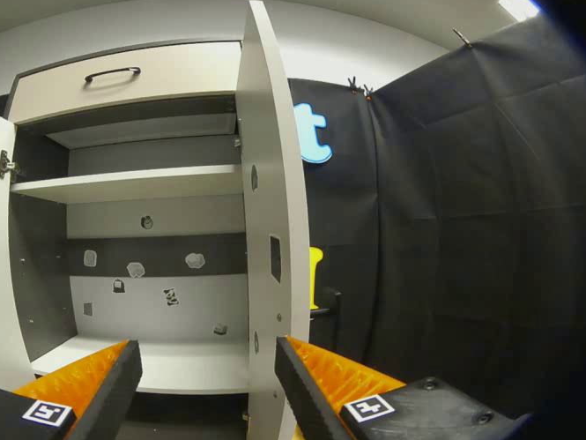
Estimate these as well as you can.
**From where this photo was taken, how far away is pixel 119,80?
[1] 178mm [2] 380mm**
2

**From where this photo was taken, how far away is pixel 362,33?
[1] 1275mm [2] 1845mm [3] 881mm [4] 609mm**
1

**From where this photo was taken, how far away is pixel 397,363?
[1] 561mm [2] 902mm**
2

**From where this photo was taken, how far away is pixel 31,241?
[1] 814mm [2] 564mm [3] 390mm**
3

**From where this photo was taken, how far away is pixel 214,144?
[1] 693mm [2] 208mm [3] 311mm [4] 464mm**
1

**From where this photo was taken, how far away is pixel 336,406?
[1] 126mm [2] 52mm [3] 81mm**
3

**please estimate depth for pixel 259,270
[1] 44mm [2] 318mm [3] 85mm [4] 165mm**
2

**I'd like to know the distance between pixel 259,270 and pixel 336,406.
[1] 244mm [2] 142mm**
1

